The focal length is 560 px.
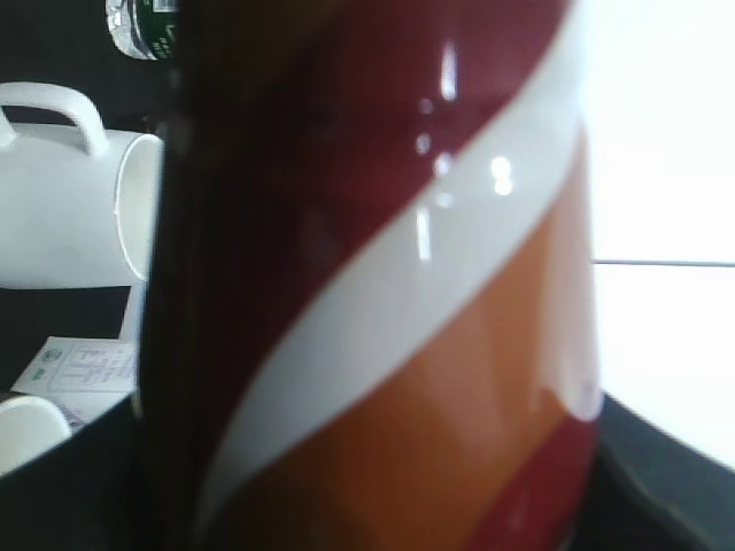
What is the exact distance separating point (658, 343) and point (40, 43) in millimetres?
540

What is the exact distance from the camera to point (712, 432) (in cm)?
53.3

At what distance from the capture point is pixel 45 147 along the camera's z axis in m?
0.230

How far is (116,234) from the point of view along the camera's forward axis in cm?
22.7

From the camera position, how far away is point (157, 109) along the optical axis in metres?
0.421

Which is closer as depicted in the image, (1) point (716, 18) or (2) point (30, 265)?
(2) point (30, 265)

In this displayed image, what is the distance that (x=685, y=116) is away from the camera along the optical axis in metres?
0.530

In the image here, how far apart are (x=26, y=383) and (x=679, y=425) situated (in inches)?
21.04

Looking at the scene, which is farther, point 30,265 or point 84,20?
point 84,20

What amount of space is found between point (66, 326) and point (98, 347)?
0.042 m

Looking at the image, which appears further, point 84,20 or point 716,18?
point 716,18

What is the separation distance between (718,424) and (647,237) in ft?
0.614

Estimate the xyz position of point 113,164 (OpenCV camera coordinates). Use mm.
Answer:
(-104, -36, 229)

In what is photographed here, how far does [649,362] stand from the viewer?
535 millimetres

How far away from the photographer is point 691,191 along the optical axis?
1.754 ft

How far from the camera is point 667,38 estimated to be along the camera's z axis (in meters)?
0.524

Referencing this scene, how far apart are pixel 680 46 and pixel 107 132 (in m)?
0.508

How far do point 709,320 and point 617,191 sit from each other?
0.149 metres

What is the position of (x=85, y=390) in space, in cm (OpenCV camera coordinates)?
(-13.0, 6.2, 25.9)

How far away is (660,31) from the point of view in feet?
1.716

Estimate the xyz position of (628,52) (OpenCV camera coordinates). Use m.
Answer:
(0.238, -0.186, 0.523)

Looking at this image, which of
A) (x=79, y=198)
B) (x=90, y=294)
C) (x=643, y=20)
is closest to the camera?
(x=79, y=198)

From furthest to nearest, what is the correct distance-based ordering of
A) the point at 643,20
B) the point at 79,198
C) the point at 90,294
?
1. the point at 643,20
2. the point at 90,294
3. the point at 79,198
